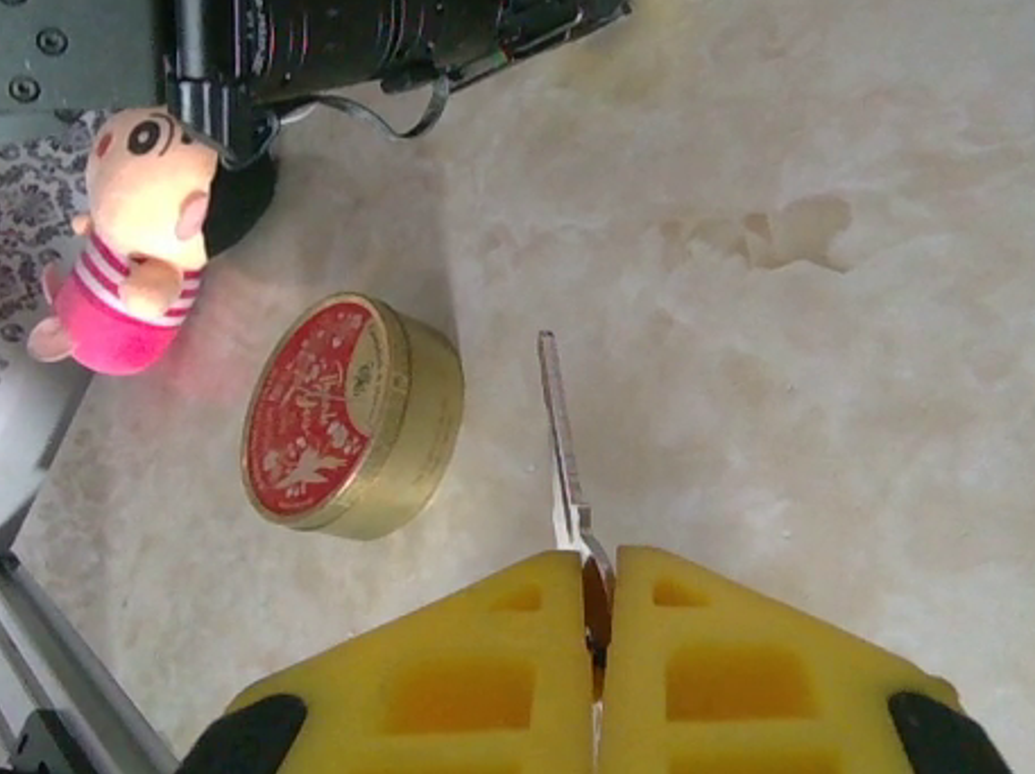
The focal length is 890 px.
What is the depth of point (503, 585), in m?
0.082
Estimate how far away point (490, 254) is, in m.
0.394
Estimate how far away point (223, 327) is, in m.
0.527
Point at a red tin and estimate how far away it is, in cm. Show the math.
Position in the image: (349, 413)
Edge pixels: (317, 530), (391, 308)
Apparent size = sqrt((391 - 317)**2 + (530 - 308)**2) = 234 px
Real size ~ 9.0 cm
Depth = focal length * real size / apparent size = 890 * 9.0 / 234 = 34.2 cm
